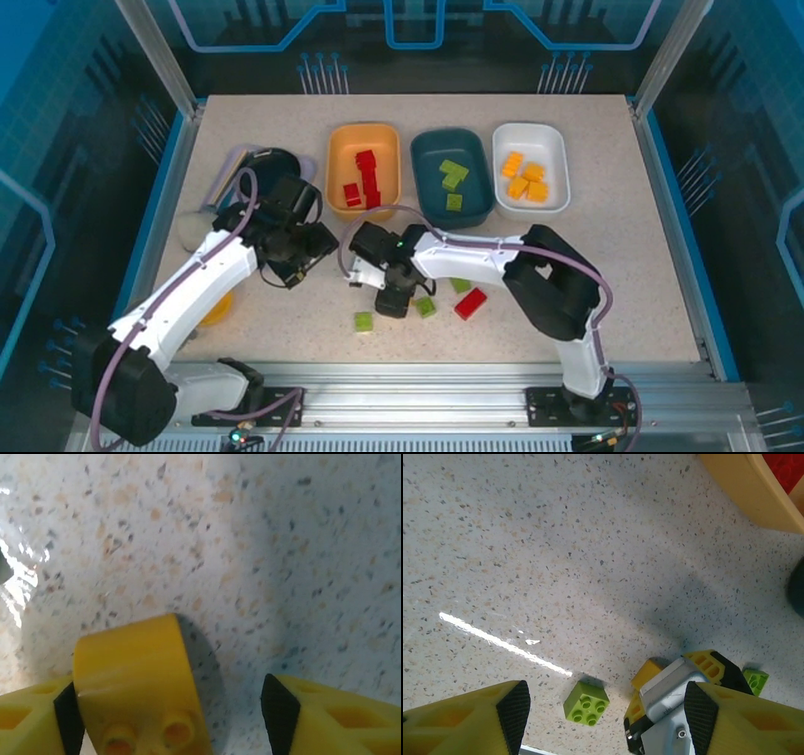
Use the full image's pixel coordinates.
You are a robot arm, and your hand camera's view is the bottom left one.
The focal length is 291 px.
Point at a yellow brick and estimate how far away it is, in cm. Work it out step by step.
Pixel: (136, 689)
Edge pixels: (81, 713), (194, 683)
Apparent size = √((194 − 81)² + (713 − 683)²) = 117 px
Actual size ≈ 3.1 cm
Distance = focal length × actual size / apparent size = 291 × 3.1 / 117 = 7.7 cm
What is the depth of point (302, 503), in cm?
8.5
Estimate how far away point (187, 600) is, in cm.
9.0
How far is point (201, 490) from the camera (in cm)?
8.2
